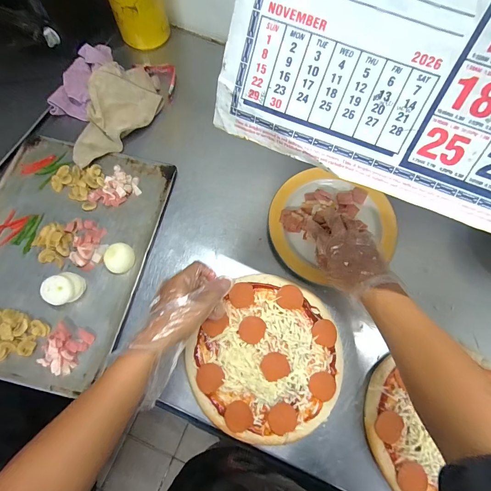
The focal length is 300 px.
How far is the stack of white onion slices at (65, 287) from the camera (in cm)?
52.4
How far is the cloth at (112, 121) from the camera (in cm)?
65.0
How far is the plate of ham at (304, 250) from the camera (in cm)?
59.1
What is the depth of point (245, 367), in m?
0.501
